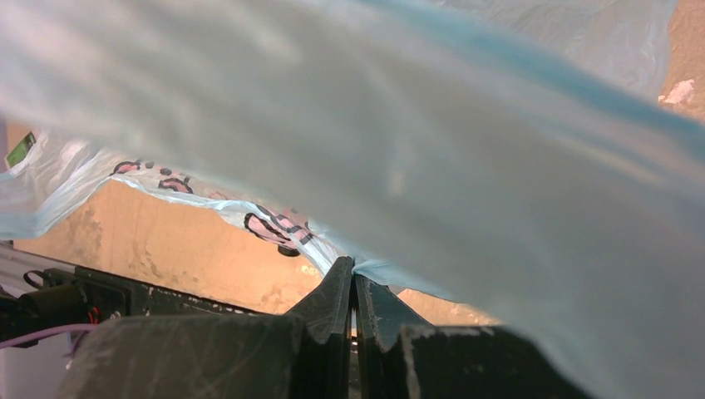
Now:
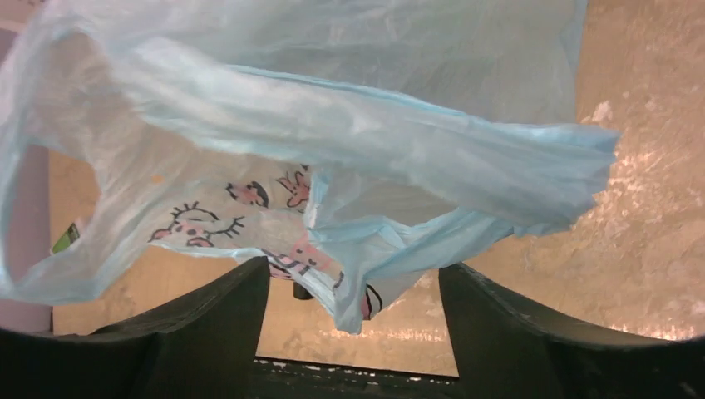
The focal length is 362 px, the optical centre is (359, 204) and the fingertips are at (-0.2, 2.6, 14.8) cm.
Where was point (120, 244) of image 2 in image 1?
[73, 174]
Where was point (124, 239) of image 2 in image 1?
[78, 169]
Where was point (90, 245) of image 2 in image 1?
[35, 171]
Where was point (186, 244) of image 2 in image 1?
[159, 186]
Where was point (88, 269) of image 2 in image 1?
[33, 200]
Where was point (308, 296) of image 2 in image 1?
[295, 254]
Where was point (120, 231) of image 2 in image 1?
[73, 158]
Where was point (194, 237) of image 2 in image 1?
[168, 177]
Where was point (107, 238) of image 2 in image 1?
[57, 165]
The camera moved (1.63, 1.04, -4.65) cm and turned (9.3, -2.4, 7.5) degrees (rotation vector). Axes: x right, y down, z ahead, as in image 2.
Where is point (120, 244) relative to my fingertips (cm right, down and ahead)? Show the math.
Match in image 1: (73, 174)
Lens distortion: small
With the camera's turn undone = (73, 174) rotated by (-9.3, 2.4, -7.5) degrees = (97, 269)
Shift in y = 269 - 244 = 25 px
Pixels from centre = 269 - 204 = 65 px
Depth = (focal length · move down - pixels from centre · move ahead) / shift = (362 · 1.04 - 65 · (-4.65)) / 25 = (376.48 - (-302.25)) / 25 = 678.73 / 25 = 27.1 cm
Right of the camera ≈ -18.1 cm
Down from the camera ≈ 3.1 cm
Offset = (right, down, depth) - fingertips = (-18.1, 3.1, 27.1) - (-0.2, 2.6, 14.8) = (-17.9, 0.5, 12.3) cm
Between the fingers? no
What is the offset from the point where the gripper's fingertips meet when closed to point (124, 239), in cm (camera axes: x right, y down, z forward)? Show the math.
Match in image 1: (78, 169)
Lens distortion: small
With the camera's turn undone = (78, 169) rotated by (-9.3, 2.4, -7.5) degrees = (102, 263)
Shift in y = 263 - 239 = 24 px
Pixels from centre = 263 - 204 = 59 px
Depth = (focal length · move down - pixels from centre · move ahead) / shift = (362 · 1.04 - 59 · (-4.65)) / 24 = (376.48 - (-274.35)) / 24 = 650.83 / 24 = 27.1 cm
Right of the camera ≈ -17.8 cm
Down from the camera ≈ 2.7 cm
Offset = (right, down, depth) - fingertips = (-17.8, 2.7, 27.1) - (-0.2, 2.6, 14.8) = (-17.6, 0.1, 12.3) cm
Between the fingers? no
